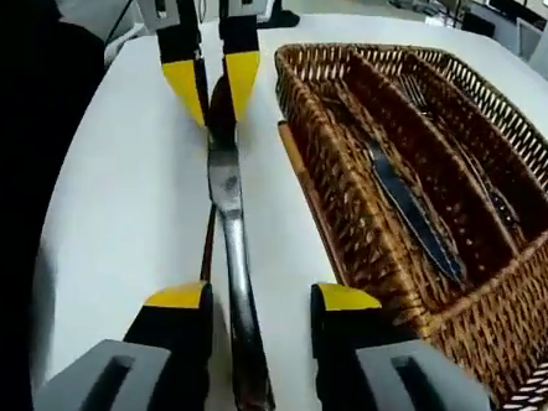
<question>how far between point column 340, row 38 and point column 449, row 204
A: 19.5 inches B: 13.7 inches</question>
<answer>B</answer>
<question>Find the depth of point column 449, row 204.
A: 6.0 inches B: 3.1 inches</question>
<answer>A</answer>
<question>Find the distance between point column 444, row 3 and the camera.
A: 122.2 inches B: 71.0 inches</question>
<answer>A</answer>
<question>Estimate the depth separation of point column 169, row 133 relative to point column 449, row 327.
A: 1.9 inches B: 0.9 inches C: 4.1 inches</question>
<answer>C</answer>
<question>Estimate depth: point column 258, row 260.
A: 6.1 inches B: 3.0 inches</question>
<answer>A</answer>
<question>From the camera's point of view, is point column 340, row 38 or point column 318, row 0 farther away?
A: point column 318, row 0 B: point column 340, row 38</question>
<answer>A</answer>
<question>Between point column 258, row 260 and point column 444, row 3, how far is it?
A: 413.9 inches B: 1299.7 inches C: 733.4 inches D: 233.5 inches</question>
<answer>D</answer>
